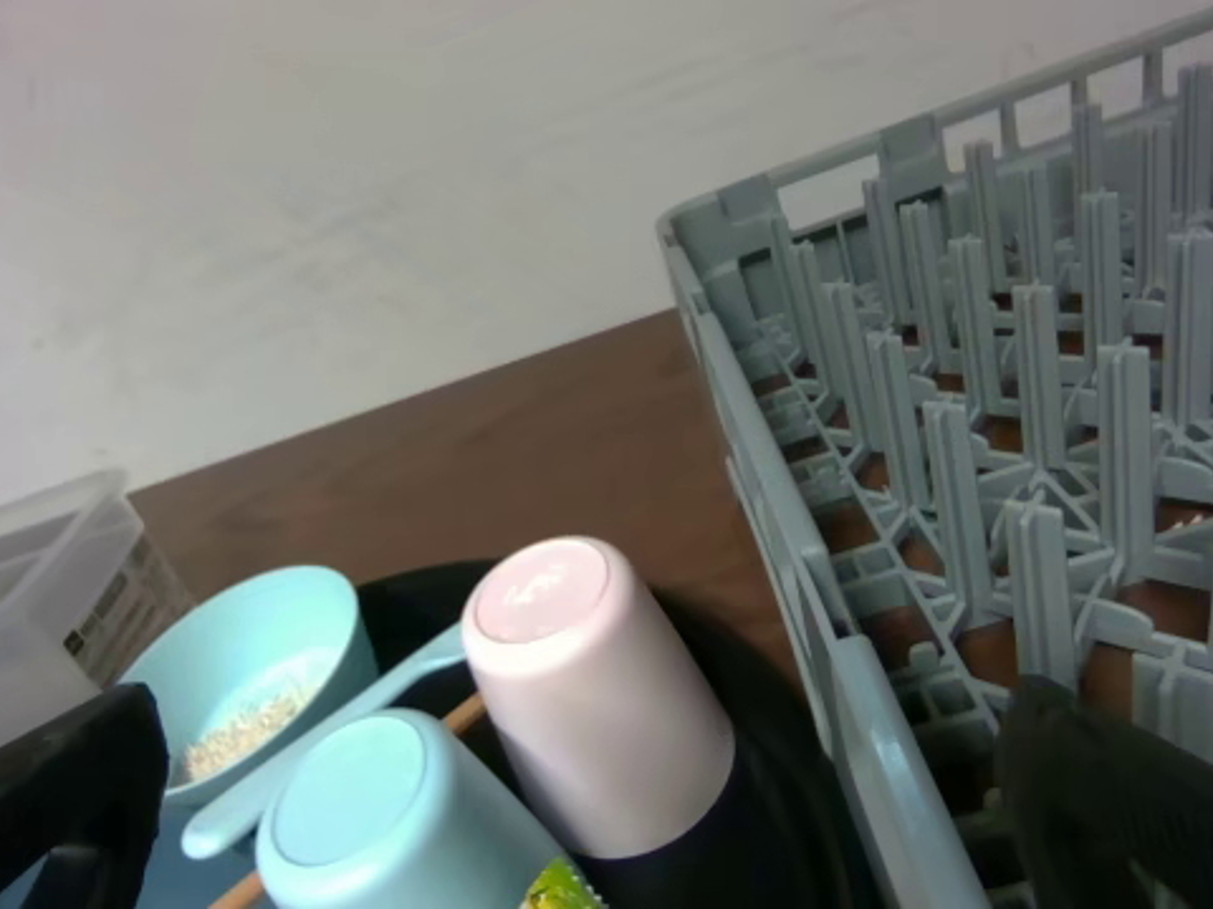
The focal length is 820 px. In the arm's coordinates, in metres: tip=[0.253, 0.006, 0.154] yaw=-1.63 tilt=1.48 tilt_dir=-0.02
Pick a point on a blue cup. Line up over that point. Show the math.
Blue cup: at (375, 809)
Spot straight below the gripper: below the picture
Offset right in the picture ≈ -0.085 m
Offset up in the picture ≈ 0.065 m
Picture right, in the arm's axes = (cos(yaw), sin(yaw)) = (cos(-1.63), sin(-1.63)) = (-0.059, -0.998)
Picture up, in the arm's axes = (-sin(yaw), cos(yaw)) = (0.998, -0.059)
Move = offset right × picture right + offset up × picture up = -0.085 × (-0.059, -0.998) + 0.065 × (0.998, -0.059) = (0.070, 0.081) m
Goal = tip + move = (0.253, 0.006) + (0.070, 0.081) = (0.323, 0.087) m
Length of the move = √(0.070² + 0.081²) = 0.107 m
Lined up to begin with (within 0.02 m)? 0.107 ≥ 0.02, so no
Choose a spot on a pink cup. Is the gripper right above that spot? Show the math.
Pink cup: at (590, 695)
Spot straight below the gripper: below the picture
Offset right in the picture ≈ -0.036 m
Offset up in the picture ≈ 0.104 m
Picture right, in the arm's axes = (cos(yaw), sin(yaw)) = (cos(-1.63), sin(-1.63)) = (-0.059, -0.998)
Picture up, in the arm's axes = (-sin(yaw), cos(yaw)) = (0.998, -0.059)
Move = offset right × picture right + offset up × picture up = -0.036 × (-0.059, -0.998) + 0.104 × (0.998, -0.059) = (0.106, 0.030) m
Goal = tip + move = (0.253, 0.006) + (0.106, 0.030) = (0.359, 0.036) m
Length of the move = √(0.106² + 0.030²) = 0.110 m
Lined up (within 0.02 m)? 0.110 ≥ 0.02, so no
